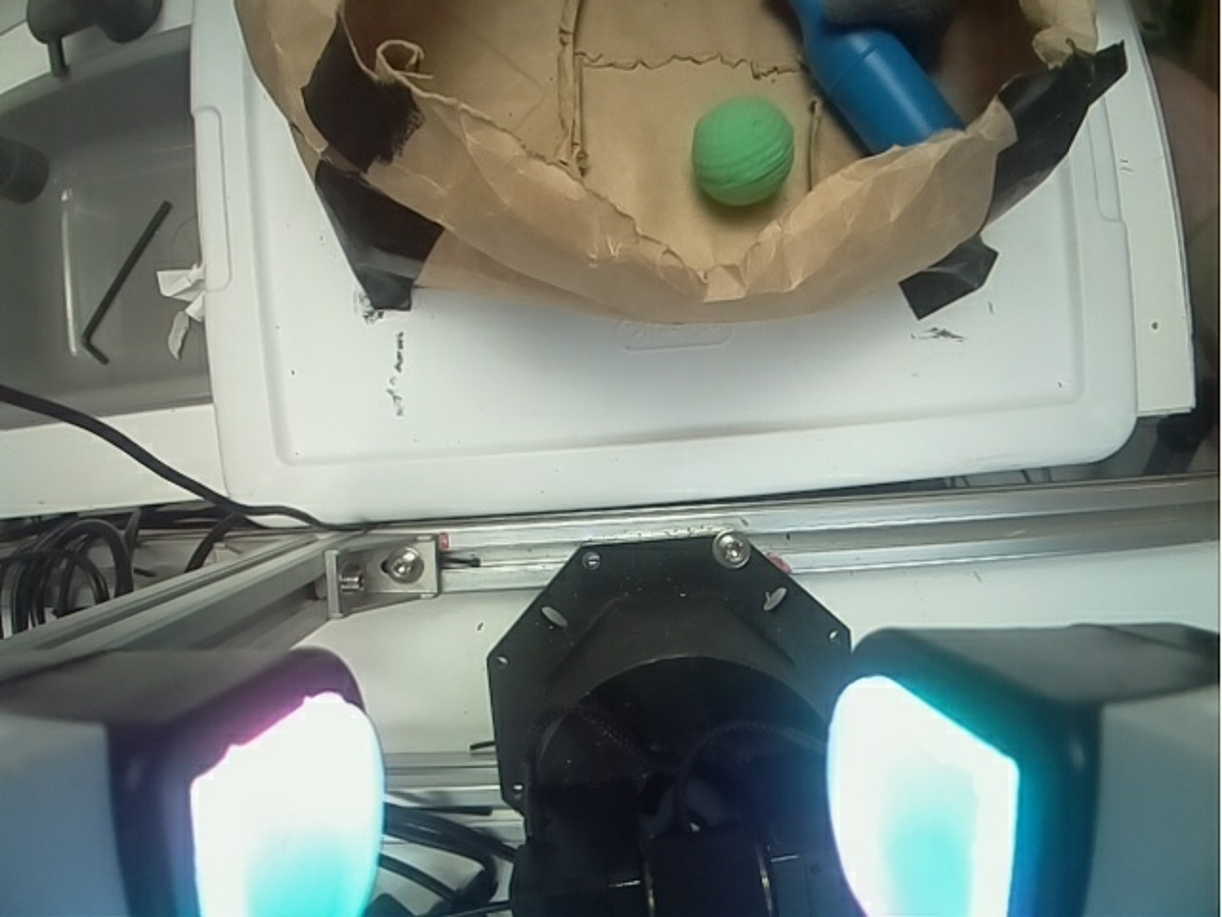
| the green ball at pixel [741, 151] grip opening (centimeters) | 4.0 |
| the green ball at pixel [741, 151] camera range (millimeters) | 244 |
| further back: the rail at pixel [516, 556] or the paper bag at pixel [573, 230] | rail |
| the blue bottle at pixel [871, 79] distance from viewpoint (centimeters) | 23.8 |
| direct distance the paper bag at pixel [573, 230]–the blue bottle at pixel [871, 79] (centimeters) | 17.0 |
